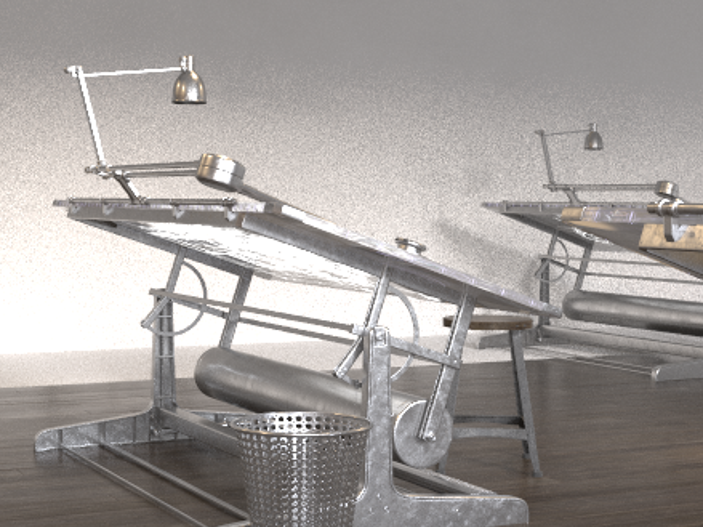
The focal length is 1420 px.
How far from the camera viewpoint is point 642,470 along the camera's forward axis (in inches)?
192

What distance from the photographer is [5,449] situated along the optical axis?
5192mm

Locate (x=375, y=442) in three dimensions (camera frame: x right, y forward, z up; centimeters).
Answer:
(6, 381, -48)

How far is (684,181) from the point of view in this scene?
10.7 m

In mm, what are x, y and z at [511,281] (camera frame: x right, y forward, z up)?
(1132, 10013, -125)

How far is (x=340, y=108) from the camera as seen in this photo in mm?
9342

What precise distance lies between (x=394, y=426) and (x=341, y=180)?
5521 millimetres

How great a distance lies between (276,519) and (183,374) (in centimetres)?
419

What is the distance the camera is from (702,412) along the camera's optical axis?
622 centimetres

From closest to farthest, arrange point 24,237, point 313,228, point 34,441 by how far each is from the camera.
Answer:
point 313,228 < point 34,441 < point 24,237

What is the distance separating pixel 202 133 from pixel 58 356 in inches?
66.2

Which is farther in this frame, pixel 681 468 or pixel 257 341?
pixel 257 341

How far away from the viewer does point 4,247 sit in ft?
27.5

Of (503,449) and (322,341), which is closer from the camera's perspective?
(503,449)

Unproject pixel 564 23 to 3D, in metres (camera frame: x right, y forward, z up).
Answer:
(1.52, 10.12, 1.71)

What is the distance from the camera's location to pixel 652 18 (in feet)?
34.4

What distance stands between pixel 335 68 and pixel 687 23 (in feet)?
9.77

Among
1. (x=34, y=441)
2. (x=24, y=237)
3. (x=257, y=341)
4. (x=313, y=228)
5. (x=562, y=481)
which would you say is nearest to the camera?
(x=313, y=228)

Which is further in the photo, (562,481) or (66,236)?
(66,236)

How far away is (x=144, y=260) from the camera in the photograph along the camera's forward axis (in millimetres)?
8783

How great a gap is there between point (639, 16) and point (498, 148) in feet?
5.13

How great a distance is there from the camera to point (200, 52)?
8.89 meters

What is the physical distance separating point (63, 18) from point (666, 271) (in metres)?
4.86
